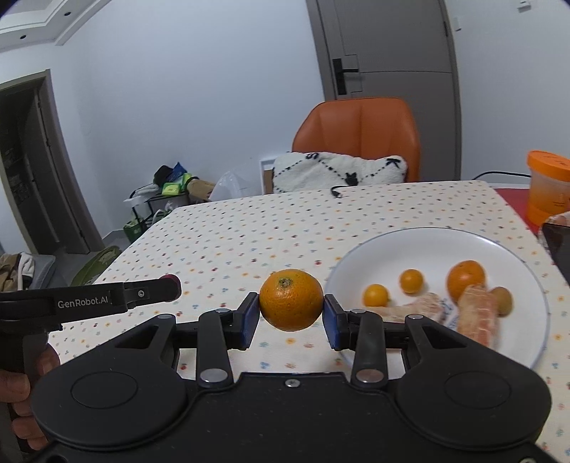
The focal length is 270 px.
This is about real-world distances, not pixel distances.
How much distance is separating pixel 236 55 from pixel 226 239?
5.166 ft

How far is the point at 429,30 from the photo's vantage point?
1109mm

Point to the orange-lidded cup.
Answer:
[549, 185]

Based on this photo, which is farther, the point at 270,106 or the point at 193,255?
the point at 270,106

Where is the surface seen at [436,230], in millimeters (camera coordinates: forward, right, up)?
(268, 162, 6)

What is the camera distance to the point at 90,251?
2.344 meters

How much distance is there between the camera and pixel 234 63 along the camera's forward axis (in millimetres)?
1456

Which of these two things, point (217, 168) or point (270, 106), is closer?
point (270, 106)

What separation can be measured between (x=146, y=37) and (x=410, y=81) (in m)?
1.925

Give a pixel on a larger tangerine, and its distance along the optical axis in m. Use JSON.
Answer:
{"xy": [466, 276], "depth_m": 0.199}

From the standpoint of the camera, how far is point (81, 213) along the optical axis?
209.7cm

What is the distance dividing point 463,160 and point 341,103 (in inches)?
42.67

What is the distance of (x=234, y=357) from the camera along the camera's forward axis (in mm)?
222

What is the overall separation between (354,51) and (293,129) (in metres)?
0.655

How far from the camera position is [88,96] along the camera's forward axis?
166.0cm

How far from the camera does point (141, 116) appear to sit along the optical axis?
1727mm

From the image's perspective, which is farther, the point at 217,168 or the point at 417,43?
the point at 217,168

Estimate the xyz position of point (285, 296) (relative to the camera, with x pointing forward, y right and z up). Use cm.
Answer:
(12.7, -0.4, -2.9)

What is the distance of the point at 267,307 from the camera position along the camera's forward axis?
129mm
